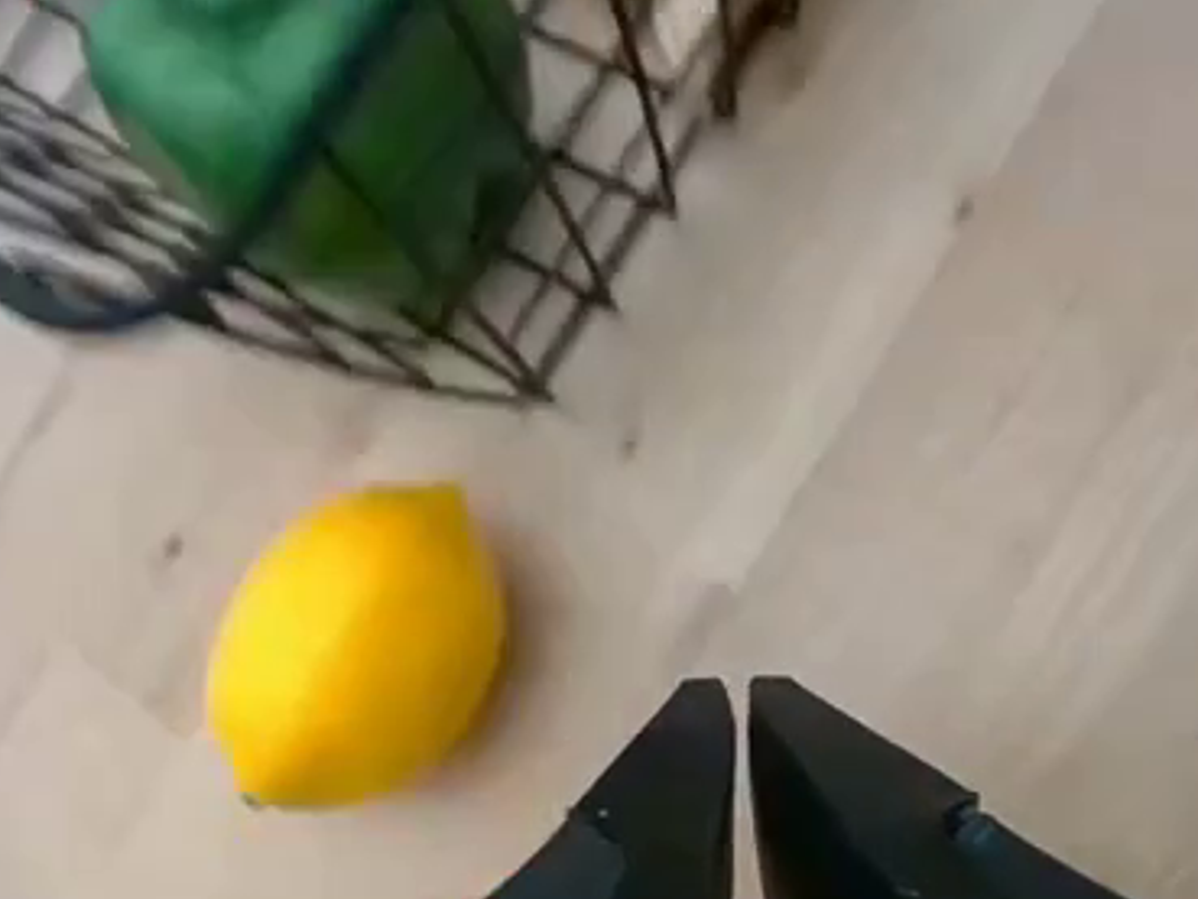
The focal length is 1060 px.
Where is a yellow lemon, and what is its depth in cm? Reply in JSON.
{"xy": [358, 644], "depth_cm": 18.8}
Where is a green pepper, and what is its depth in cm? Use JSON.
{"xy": [222, 37], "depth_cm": 17.8}
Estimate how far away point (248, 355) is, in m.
0.26
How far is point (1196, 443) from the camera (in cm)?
19.7
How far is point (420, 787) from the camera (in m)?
0.23
